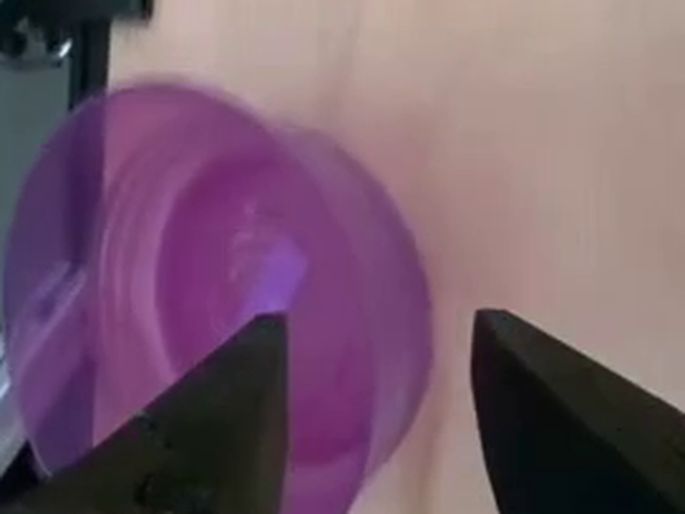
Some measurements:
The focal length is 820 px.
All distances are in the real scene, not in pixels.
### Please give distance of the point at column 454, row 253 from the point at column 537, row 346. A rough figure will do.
approx. 10 centimetres

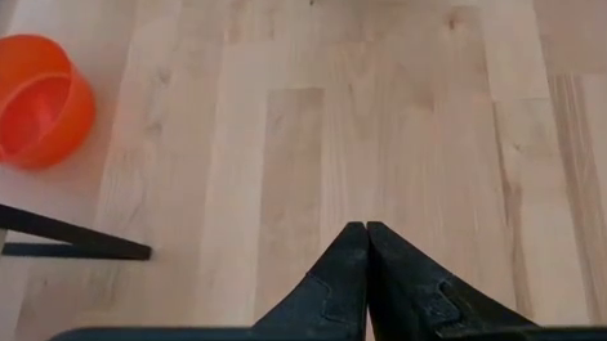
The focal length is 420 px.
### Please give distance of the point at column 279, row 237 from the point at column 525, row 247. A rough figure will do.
approx. 18 centimetres

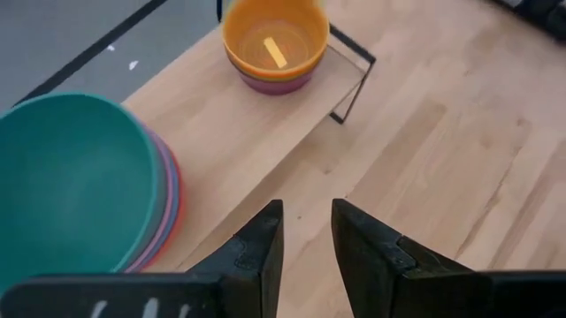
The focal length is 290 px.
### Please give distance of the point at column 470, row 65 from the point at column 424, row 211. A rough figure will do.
approx. 32 centimetres

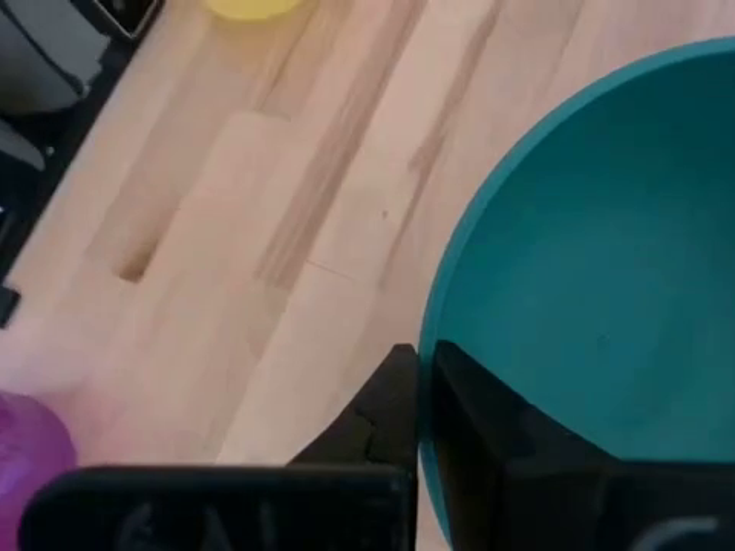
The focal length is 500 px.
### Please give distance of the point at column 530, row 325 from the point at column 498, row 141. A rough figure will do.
approx. 18 centimetres

